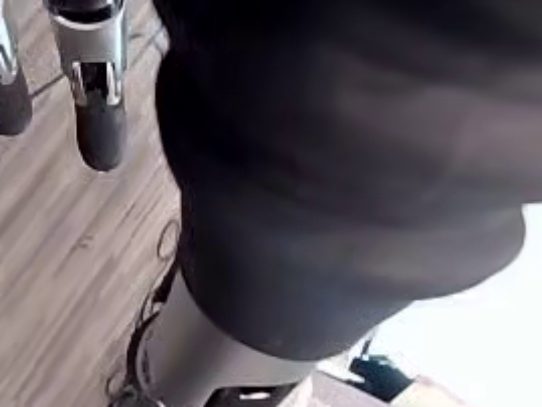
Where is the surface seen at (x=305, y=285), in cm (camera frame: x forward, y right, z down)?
(7.9, 0.4, 1.1)

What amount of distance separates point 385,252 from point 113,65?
0.343 feet

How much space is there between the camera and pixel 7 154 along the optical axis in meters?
1.086

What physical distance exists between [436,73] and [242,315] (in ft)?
0.149

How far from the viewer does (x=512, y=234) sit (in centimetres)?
8.0

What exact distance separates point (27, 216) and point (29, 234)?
0.048m

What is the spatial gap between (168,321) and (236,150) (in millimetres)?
50

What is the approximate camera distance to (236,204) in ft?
0.237

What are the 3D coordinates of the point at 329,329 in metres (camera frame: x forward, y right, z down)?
(0.088, 0.008, 0.018)

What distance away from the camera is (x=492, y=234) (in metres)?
0.077

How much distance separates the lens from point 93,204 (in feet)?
4.701

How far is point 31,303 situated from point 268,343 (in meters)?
1.357

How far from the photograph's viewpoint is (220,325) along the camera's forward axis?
9.2 centimetres

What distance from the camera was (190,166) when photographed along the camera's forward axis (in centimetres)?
7.2

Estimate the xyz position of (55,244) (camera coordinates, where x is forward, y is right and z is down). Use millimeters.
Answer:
(1339, -492, 97)

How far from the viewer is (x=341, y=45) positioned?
0.055 meters

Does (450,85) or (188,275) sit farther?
(188,275)

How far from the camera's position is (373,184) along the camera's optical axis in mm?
65

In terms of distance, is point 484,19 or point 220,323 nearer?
point 484,19
